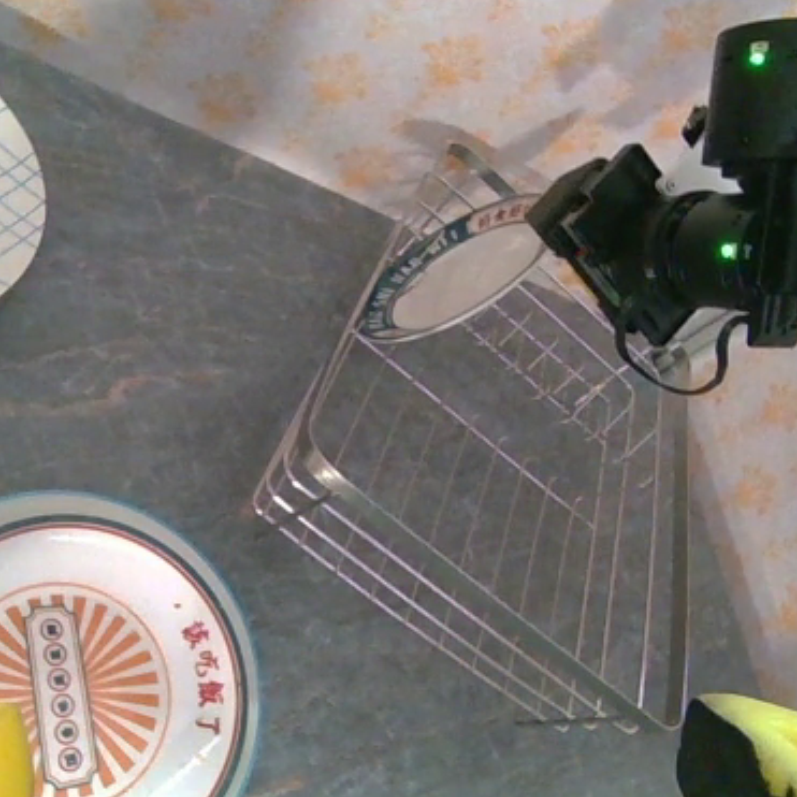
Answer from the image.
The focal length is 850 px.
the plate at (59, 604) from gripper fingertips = 375 mm
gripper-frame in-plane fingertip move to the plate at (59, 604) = 151 mm to the left, then 198 mm down
